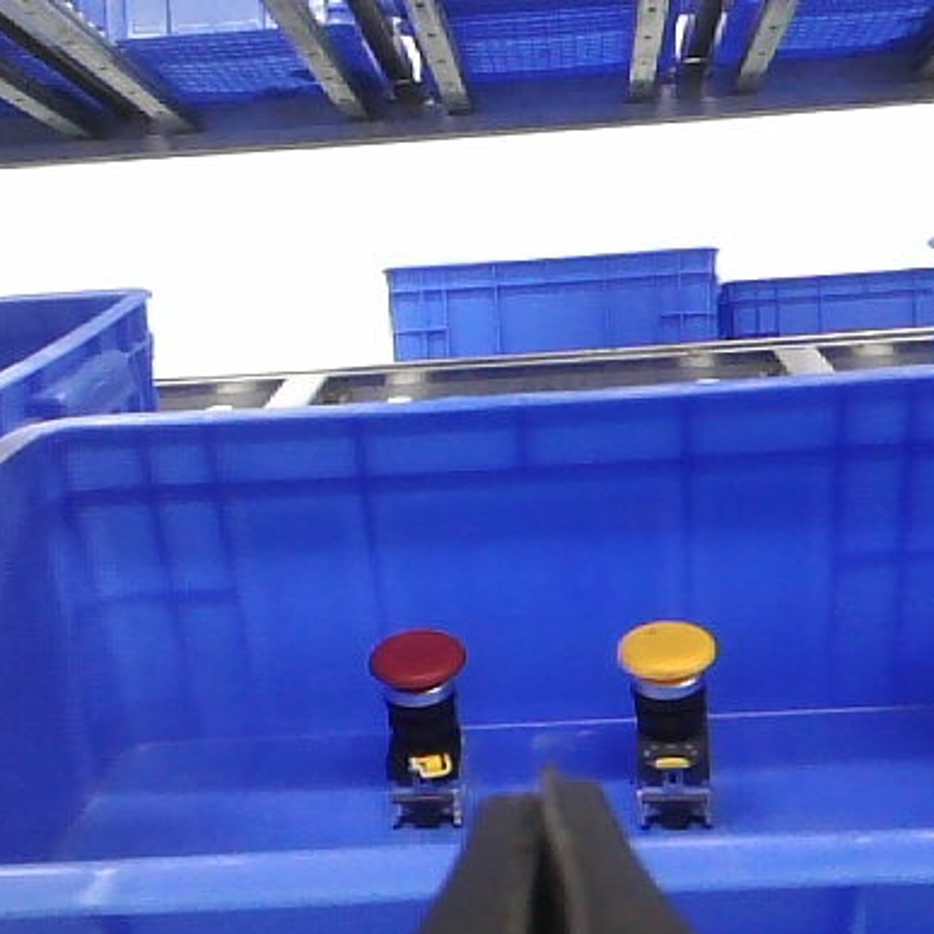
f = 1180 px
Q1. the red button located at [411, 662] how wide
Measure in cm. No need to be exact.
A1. 4 centimeters

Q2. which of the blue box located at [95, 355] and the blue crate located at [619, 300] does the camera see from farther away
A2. The blue crate, by depth.

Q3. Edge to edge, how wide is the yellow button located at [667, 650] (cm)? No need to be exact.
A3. Just about 4 centimeters.

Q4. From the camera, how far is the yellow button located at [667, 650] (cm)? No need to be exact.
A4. Roughly 45 centimeters from the viewpoint.

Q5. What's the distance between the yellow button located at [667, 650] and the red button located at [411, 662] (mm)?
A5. They're about 99 millimeters apart.

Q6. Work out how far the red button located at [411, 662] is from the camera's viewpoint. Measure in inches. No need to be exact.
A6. Around 18 inches.

